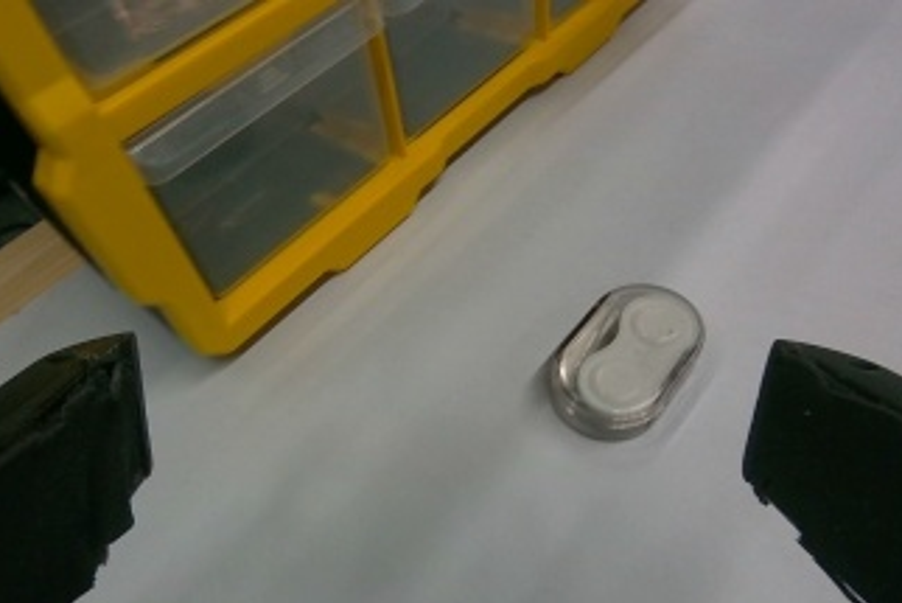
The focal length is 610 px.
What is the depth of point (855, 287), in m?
0.23
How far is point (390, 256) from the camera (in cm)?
28.9
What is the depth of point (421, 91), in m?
0.29
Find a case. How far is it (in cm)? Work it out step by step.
Location: (628, 363)
Endpoints: (571, 424), (682, 298)
Size in the image = √((682 − 571)² + (424 − 298)²) = 168 px
True size ≈ 6.3 cm
Distance from the camera = focal length × true size / size in the image = 610 × 6.3 / 168 = 22.9 cm
